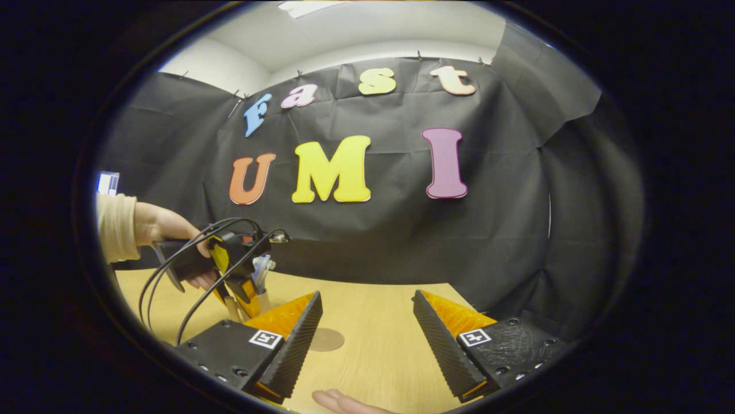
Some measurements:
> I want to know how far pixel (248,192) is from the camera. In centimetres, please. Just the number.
85.0
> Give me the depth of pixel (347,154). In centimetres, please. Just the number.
75.1
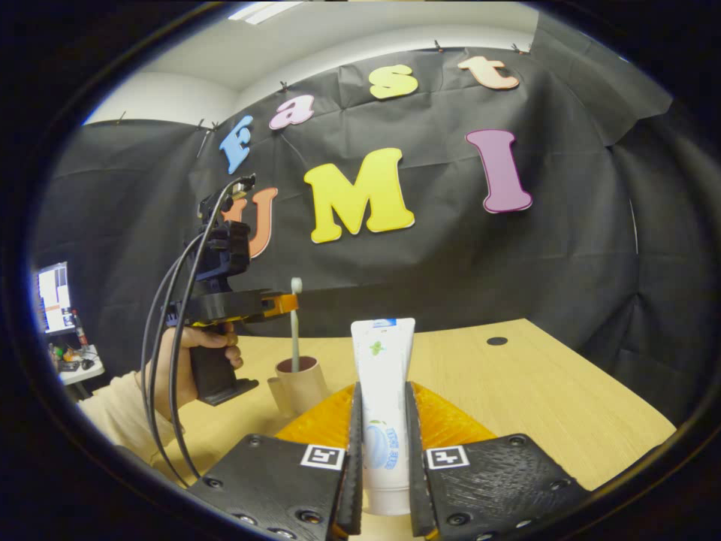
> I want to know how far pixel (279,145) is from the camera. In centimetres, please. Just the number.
89.2
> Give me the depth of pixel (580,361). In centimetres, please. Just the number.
29.2
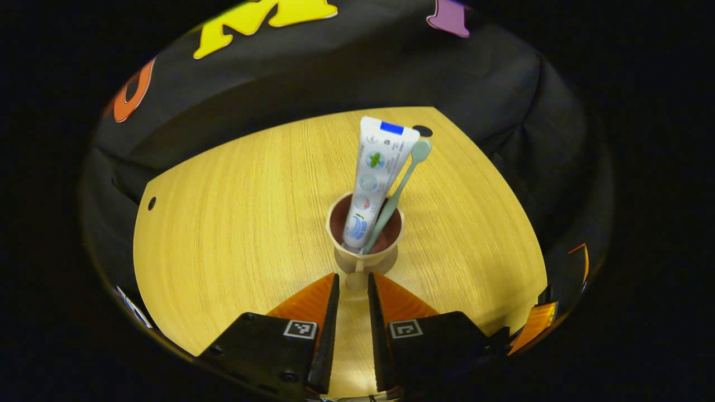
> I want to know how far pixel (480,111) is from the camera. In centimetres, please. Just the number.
40.3
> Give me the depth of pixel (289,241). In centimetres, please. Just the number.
25.7
